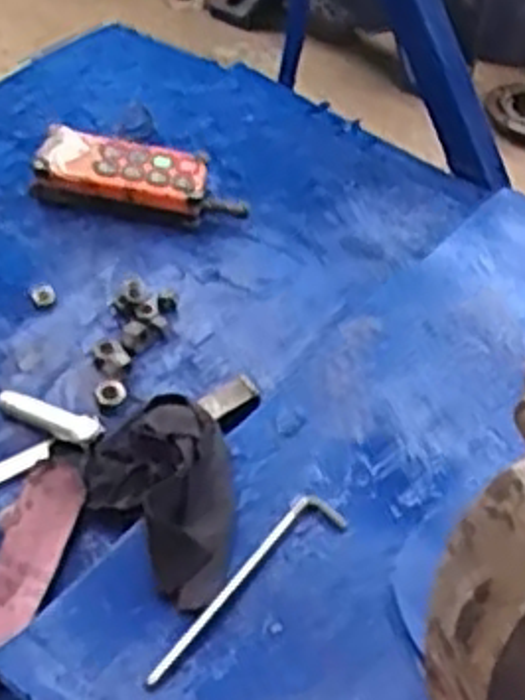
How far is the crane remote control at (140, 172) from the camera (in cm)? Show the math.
Opposite edges: (32, 163), (249, 209)
Actual span across the line of sight ~ 21.5 cm
Span in pixels = sqrt((249 - 32)**2 + (209 - 163)**2) = 222 px
Focal length ~ 1120 px
Depth = focal length * actual span / span in pixels = 1120 * 21.5 / 222 = 108.5 cm
